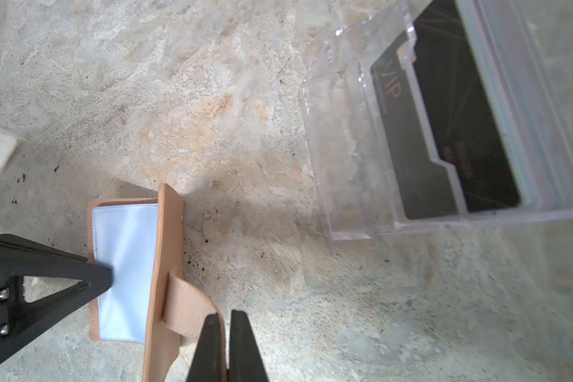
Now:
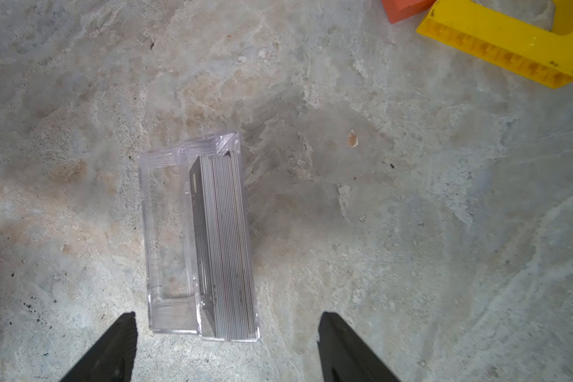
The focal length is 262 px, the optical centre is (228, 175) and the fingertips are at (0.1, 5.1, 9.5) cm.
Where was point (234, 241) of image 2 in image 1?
[526, 75]
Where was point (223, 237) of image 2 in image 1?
[507, 73]
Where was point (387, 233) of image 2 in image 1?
out of view
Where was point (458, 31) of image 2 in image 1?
out of view
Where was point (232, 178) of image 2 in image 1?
[507, 1]
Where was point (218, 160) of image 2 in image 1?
out of view
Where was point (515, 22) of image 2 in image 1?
out of view
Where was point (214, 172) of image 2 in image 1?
out of view
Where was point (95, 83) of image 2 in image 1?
[237, 18]
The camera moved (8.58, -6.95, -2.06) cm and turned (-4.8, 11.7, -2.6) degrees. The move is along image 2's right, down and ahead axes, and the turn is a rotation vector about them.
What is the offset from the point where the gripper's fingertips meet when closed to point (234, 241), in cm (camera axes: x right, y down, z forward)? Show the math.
Same point in image 1: (526, 75)
Lens distortion: small
With the camera's turn undone = (526, 75) rotated by (4.8, -11.7, 2.6) degrees = (435, 80)
Parallax in x = 435 - 234 = 201 px
Pixels from centre = 435 - 228 = 207 px
Depth = (focal length · move right - pixels from centre · move ahead) / parallax = (262 · 8.58 - 207 · (-2.06)) / 201 = (2247.96 - (-426.42)) / 201 = 2674.38 / 201 = 13.3 cm
Right of the camera ≈ 0.3 cm
Down from the camera ≈ 3.1 cm
From the fingertips = (right, down, depth) - fingertips = (0.3, 3.1, 13.3) - (0.1, 5.1, 9.5) = (0.2, -2.0, 3.8) cm
Between the fingers? no
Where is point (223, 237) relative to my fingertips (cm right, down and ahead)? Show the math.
Same point in image 1: (507, 73)
Lens distortion: small
With the camera's turn undone = (507, 73) rotated by (4.8, -11.7, 2.6) degrees = (422, 77)
Parallax in x = 422 - 223 = 199 px
Pixels from centre = 422 - 228 = 194 px
Depth = (focal length · move right - pixels from centre · move ahead) / parallax = (262 · 8.58 - 194 · (-2.06)) / 199 = (2247.96 - (-399.64)) / 199 = 2647.6 / 199 = 13.3 cm
Right of the camera ≈ -0.3 cm
Down from the camera ≈ 2.9 cm
From the fingertips = (right, down, depth) - fingertips = (-0.3, 2.9, 13.3) - (0.1, 5.1, 9.5) = (-0.4, -2.2, 3.8) cm
Between the fingers? no
